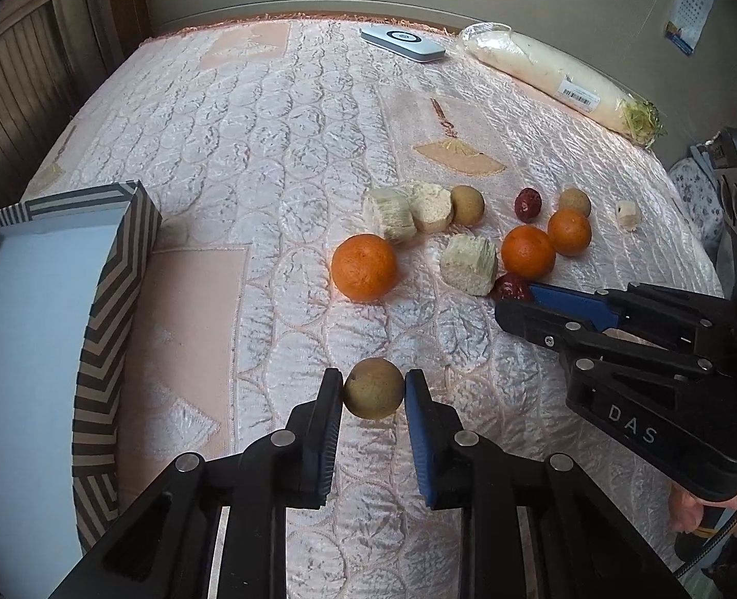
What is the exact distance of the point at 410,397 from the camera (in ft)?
0.35

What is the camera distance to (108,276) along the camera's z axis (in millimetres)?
110

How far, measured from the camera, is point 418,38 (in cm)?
28.5

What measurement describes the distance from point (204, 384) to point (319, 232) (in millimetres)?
100

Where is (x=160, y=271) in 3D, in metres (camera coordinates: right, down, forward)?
(-0.116, -0.016, 0.149)

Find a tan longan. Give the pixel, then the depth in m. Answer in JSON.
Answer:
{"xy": [373, 388], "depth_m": 0.112}

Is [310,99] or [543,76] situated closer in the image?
[310,99]

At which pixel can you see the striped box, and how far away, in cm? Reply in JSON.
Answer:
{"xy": [113, 298], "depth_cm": 11.5}

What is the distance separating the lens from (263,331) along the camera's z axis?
0.14 metres

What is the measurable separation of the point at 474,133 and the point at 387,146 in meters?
0.09

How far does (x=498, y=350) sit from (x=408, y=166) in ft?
0.44

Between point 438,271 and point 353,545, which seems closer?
point 353,545

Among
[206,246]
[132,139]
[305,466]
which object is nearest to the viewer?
[305,466]

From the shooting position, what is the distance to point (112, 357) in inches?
4.47

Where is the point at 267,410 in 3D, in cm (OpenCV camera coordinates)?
(-4.5, 4.9, 13.1)

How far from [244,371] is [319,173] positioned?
0.420ft

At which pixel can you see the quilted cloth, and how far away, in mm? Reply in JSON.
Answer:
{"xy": [283, 174], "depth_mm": 185}

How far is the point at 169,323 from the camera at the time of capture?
0.14m

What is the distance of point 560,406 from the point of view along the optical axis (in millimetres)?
148

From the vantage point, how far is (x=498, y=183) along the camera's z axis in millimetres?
212
